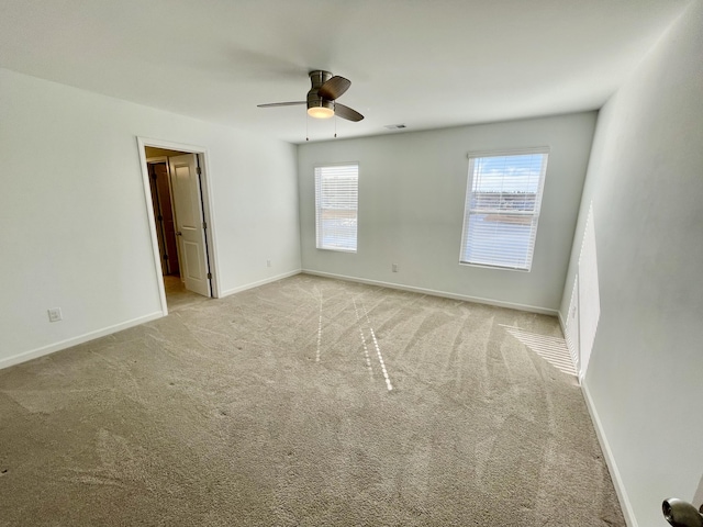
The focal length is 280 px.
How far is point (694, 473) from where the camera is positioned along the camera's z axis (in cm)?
95

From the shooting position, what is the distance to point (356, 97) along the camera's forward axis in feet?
9.19

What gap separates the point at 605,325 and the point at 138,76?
4102mm

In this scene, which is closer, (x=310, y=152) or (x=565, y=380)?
(x=565, y=380)

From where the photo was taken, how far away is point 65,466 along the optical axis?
157 cm

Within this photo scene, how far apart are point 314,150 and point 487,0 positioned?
4002 mm

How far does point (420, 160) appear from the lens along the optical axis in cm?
416

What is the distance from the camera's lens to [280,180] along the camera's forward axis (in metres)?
5.02

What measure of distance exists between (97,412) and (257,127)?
3695mm

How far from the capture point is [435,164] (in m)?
4.04

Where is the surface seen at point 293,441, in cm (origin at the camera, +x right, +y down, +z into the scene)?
(-36, 112, 174)

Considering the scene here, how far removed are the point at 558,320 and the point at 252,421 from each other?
366 cm

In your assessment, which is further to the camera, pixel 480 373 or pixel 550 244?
pixel 550 244

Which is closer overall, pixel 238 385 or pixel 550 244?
pixel 238 385

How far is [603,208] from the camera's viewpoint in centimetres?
233

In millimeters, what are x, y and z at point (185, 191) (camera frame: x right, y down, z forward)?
(-2480, -1072, 4148)

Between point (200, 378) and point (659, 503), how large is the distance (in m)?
2.80

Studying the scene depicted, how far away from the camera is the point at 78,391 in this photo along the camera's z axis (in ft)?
7.15

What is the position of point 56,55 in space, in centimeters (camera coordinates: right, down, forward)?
(-212, -150, 200)

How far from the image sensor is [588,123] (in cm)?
311

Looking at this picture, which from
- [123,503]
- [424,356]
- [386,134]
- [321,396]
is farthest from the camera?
[386,134]

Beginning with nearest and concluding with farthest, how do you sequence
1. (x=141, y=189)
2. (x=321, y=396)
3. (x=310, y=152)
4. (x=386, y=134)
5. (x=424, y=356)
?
1. (x=321, y=396)
2. (x=424, y=356)
3. (x=141, y=189)
4. (x=386, y=134)
5. (x=310, y=152)

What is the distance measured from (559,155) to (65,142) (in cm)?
519
